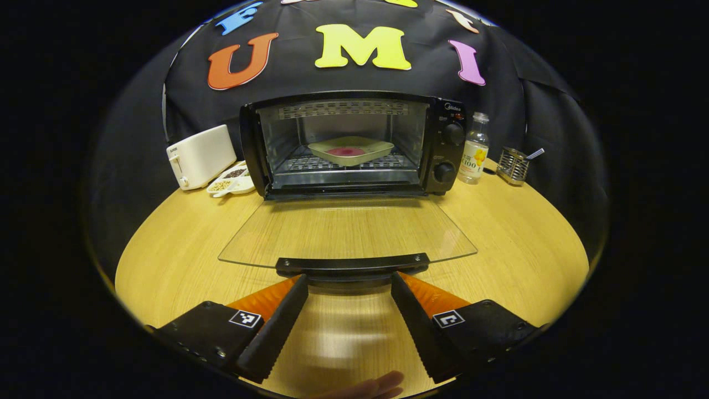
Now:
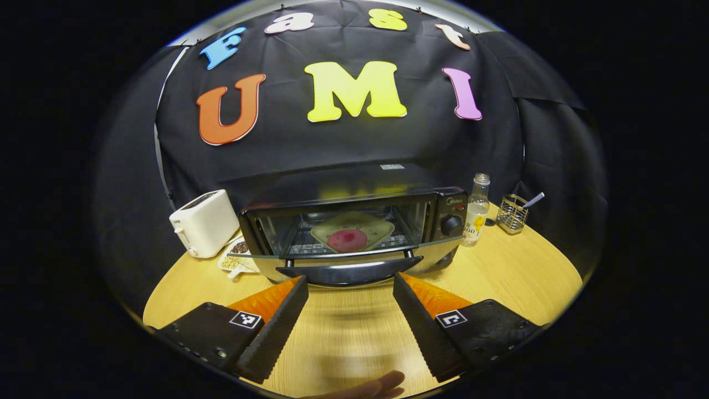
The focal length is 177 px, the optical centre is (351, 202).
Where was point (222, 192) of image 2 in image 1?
[223, 126]
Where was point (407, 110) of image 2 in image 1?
[411, 65]
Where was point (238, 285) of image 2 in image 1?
[223, 208]
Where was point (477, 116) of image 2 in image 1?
[481, 82]
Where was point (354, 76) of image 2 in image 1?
[363, 36]
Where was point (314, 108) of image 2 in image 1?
[322, 57]
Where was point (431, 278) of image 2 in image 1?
[433, 201]
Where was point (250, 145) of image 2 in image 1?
[255, 88]
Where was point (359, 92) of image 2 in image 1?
[366, 48]
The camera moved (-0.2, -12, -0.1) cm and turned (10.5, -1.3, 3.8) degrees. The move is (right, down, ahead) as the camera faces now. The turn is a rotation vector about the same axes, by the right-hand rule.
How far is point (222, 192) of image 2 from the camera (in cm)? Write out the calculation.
Match in image 1: (223, 126)
Lens distortion: too large to triangulate
Depth ~ 45.3 cm
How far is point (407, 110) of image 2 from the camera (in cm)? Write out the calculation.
Match in image 1: (411, 65)
Lens distortion: too large to triangulate
Depth ~ 49.6 cm
